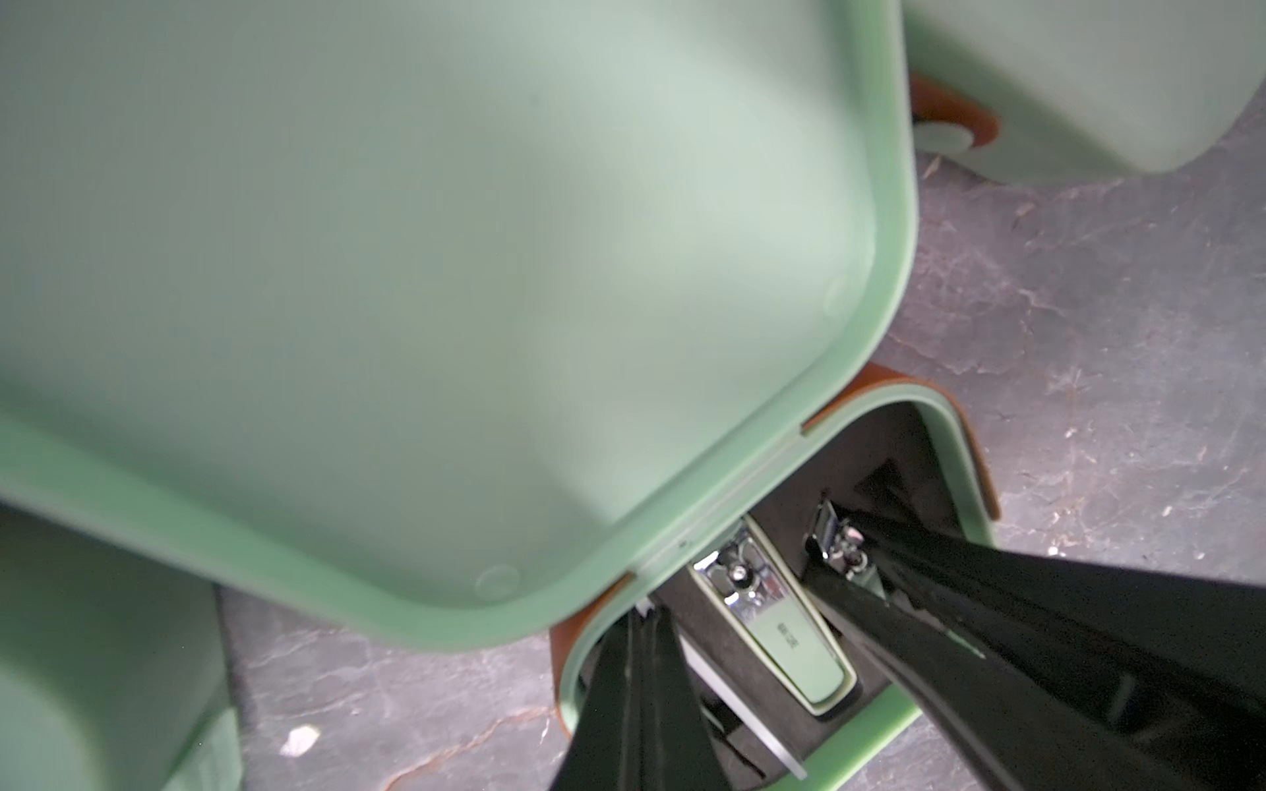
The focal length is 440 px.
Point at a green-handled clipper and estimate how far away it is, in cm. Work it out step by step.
Position in the image: (745, 578)
Edge pixels: (748, 643), (806, 597)
Apparent size = sqrt((806 - 748)**2 + (643 - 597)**2) = 74 px
Physical size ~ 1.8 cm
Distance from the camera = focal length * physical size / apparent size = 440 * 1.8 / 74 = 10.7 cm
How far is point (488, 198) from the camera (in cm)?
6.1
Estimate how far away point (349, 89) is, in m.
0.053
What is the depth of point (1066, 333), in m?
0.128
